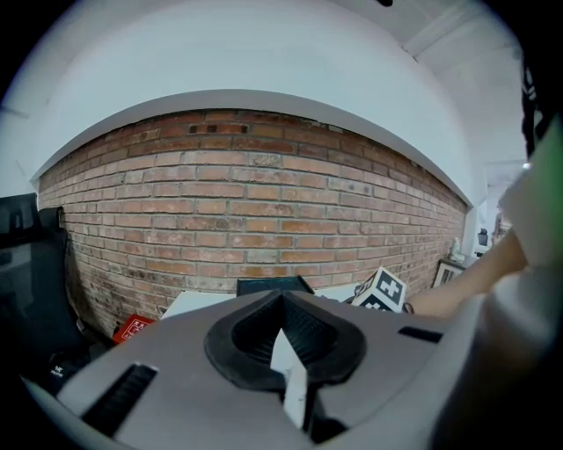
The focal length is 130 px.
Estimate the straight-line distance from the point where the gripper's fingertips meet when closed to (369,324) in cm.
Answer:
7.0

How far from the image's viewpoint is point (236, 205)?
445mm

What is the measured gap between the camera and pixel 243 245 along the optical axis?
466 millimetres

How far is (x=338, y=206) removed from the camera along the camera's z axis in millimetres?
515

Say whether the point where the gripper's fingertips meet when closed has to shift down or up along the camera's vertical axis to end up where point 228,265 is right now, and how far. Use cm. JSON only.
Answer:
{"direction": "down", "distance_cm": 10.0}

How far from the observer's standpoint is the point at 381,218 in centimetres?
56.8

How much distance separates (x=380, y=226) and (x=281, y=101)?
0.676 metres

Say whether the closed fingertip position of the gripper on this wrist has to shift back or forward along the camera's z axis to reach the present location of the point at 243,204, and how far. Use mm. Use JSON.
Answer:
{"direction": "forward", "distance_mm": 340}

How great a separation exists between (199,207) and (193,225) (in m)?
0.068

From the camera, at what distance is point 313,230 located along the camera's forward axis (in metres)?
0.506

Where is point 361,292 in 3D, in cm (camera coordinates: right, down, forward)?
(14.7, 12.4, 20.8)

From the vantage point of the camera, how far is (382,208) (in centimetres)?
56.3

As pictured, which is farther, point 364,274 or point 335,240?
point 364,274

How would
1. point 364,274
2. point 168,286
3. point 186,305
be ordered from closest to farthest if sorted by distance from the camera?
point 186,305
point 168,286
point 364,274

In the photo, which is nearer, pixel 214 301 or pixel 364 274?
pixel 214 301

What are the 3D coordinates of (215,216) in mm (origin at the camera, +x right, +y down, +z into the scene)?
(-233, -29, 440)

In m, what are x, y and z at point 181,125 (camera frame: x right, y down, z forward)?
(-0.388, -0.387, 0.368)

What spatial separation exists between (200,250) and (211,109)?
1.785 ft

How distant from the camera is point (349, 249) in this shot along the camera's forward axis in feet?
1.801

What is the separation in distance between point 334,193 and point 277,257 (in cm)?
34.0

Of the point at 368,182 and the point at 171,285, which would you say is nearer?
the point at 171,285

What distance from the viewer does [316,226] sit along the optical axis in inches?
19.94

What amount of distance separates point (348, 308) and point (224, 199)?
1.517 ft

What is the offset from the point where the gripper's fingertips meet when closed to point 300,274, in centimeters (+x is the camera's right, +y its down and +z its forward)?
(6.7, 14.9, 40.9)

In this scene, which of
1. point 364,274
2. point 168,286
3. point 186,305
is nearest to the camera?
point 186,305

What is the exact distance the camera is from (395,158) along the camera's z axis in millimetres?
550

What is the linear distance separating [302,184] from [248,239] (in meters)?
0.283
